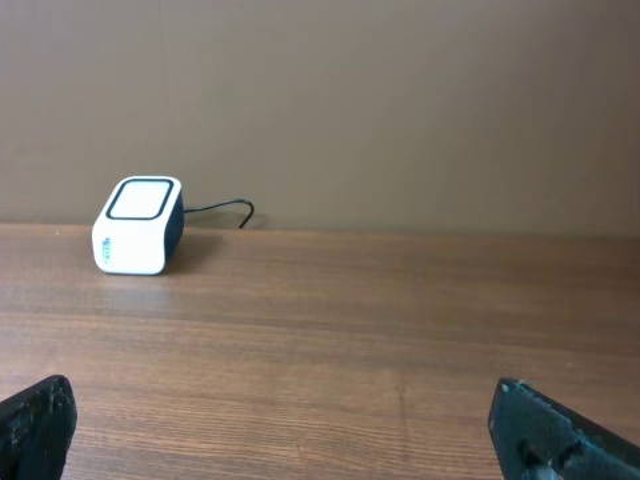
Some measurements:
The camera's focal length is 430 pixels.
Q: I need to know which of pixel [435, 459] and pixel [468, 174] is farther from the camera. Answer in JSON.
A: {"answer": "pixel [468, 174]"}
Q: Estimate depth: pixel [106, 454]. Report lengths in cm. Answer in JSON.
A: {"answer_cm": 28.6}
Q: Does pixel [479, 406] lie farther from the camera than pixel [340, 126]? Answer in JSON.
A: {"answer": false}
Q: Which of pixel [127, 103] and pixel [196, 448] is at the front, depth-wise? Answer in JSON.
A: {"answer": "pixel [196, 448]"}
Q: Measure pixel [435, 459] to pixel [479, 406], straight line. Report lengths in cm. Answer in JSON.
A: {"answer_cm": 6.7}
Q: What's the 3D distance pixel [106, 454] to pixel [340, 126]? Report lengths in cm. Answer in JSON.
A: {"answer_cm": 45.6}
